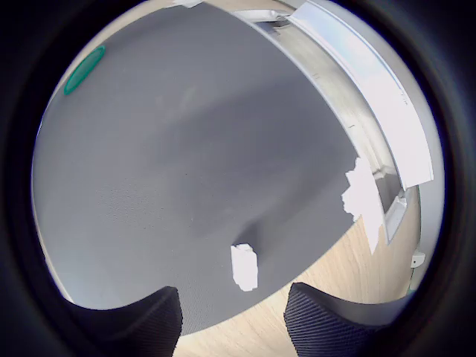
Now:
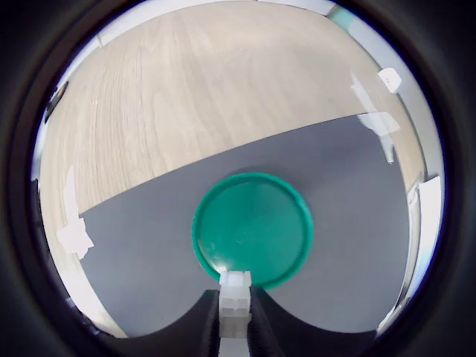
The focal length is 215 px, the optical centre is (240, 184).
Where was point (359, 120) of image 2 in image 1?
[165, 7]
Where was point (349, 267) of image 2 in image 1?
[127, 53]
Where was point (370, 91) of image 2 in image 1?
out of view
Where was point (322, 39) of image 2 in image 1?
out of view
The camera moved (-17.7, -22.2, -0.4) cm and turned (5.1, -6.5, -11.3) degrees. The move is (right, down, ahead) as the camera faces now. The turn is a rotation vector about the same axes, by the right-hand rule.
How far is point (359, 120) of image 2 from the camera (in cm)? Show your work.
Match in image 1: (165, 7)
Lens distortion: too large to triangulate
Estimated depth ≈ 18.1 cm
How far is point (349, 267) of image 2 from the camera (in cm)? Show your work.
Match in image 1: (127, 53)
Lens distortion: too large to triangulate
Estimated depth ≈ 15.3 cm
